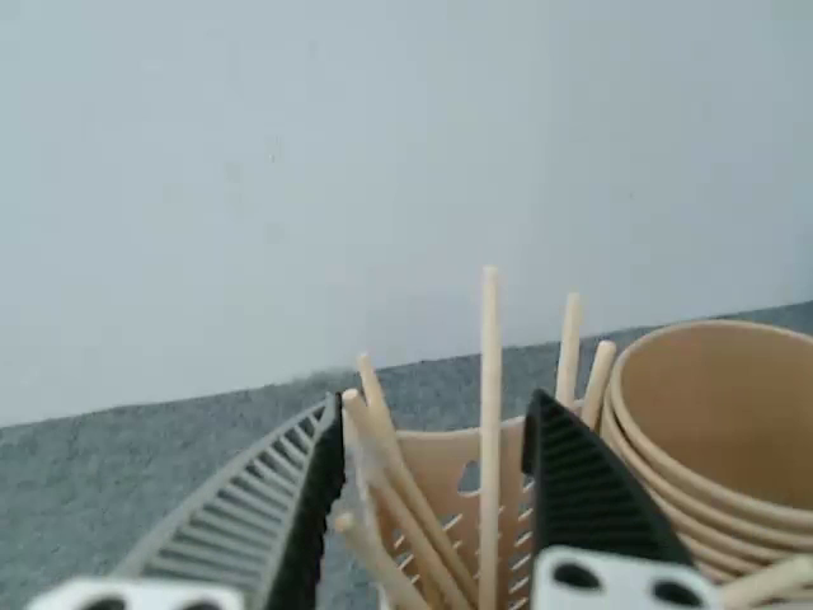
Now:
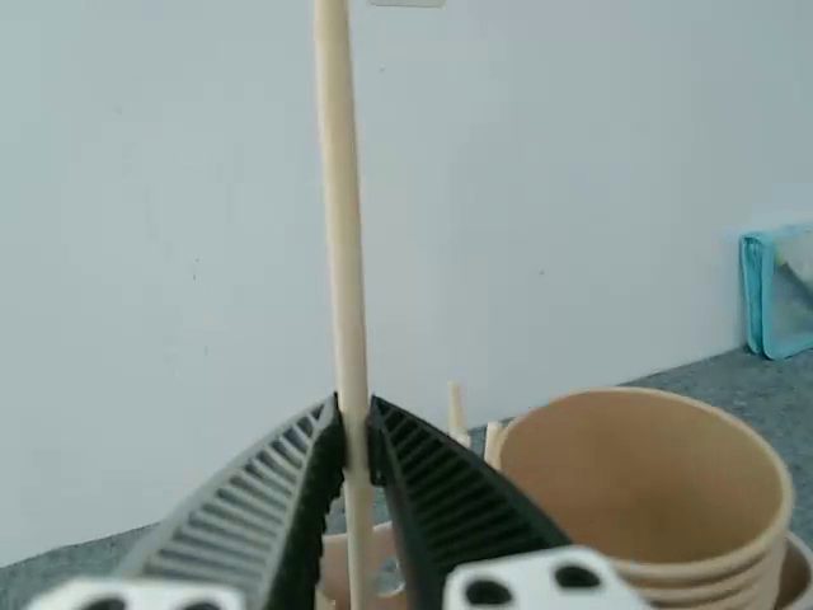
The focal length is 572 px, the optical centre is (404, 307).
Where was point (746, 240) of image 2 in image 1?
out of view
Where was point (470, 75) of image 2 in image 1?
out of view
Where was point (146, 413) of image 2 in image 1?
[216, 289]
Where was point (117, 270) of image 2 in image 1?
[199, 139]
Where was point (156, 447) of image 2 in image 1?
[223, 324]
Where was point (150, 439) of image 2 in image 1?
[218, 315]
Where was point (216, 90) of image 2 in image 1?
out of view
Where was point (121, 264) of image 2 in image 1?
[203, 134]
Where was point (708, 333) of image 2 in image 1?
[793, 280]
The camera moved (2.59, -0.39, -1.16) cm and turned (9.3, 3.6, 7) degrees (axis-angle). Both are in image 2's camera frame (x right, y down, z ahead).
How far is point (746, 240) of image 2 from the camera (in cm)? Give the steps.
In image 1: out of view, so can't triangulate
Depth ≈ 51.5 cm
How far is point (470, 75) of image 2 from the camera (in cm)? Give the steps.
In image 1: out of view, so can't triangulate
Depth ≈ 39.9 cm
